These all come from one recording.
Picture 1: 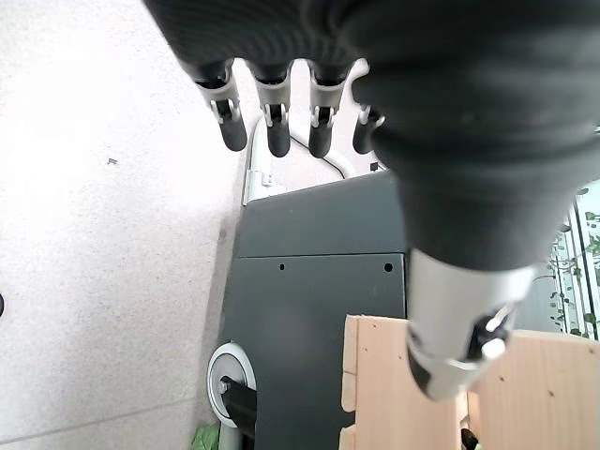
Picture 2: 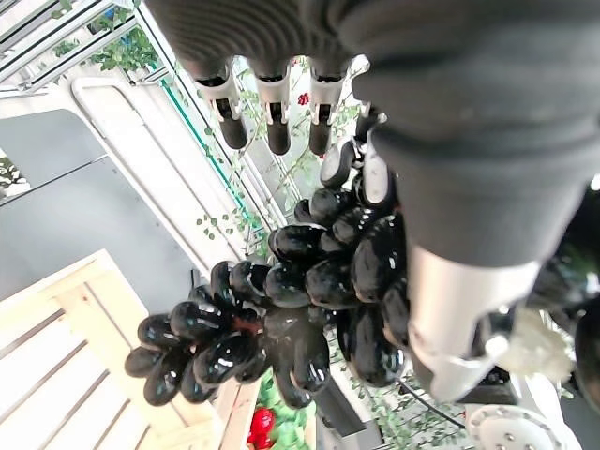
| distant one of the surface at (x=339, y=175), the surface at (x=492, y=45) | The surface at (x=339, y=175) |
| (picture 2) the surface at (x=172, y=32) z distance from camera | 7 cm |
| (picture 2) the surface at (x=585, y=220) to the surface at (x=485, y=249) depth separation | 4 cm |
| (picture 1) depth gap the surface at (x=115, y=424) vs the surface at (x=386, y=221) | 8 cm |
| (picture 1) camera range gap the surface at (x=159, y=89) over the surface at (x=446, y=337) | 53 cm |
